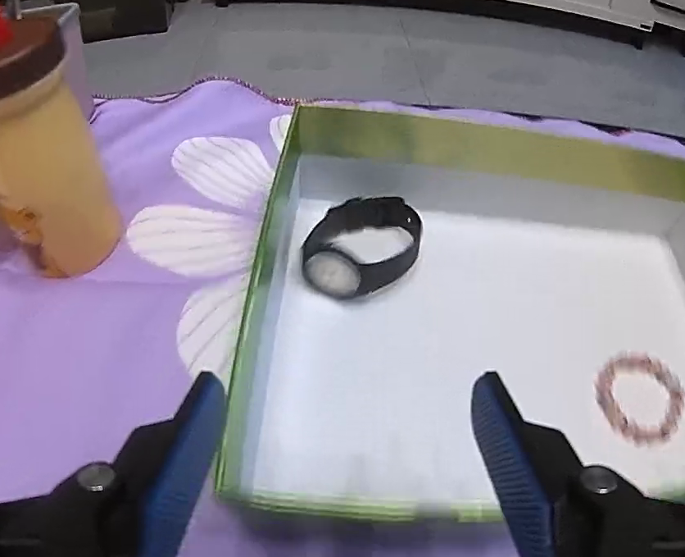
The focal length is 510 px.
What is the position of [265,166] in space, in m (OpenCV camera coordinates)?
(-0.054, -0.078, 0.341)

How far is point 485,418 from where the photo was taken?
111 mm

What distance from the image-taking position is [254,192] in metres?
0.325

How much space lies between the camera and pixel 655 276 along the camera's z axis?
29.9 centimetres

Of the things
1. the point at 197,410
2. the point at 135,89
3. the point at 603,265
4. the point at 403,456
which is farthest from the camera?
the point at 135,89

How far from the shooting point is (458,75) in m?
1.333

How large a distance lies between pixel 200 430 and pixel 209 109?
0.321 meters

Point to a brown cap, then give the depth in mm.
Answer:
[10,62], 172 mm

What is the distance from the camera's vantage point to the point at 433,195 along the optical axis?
306 mm

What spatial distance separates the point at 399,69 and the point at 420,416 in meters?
1.275

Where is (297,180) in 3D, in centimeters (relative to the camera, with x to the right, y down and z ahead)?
(-2.6, -5.8, 29.3)

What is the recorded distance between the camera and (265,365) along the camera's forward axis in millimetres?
229

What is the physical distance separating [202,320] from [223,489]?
0.133 m

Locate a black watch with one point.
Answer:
(363, 248)

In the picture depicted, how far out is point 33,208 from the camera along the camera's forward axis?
0.228 m

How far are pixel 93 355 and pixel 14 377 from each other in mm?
49

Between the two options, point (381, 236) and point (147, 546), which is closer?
point (147, 546)

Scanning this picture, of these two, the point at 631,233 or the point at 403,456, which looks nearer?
the point at 403,456

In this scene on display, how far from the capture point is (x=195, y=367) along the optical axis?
24.3 centimetres

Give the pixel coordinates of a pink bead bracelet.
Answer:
[641,395]
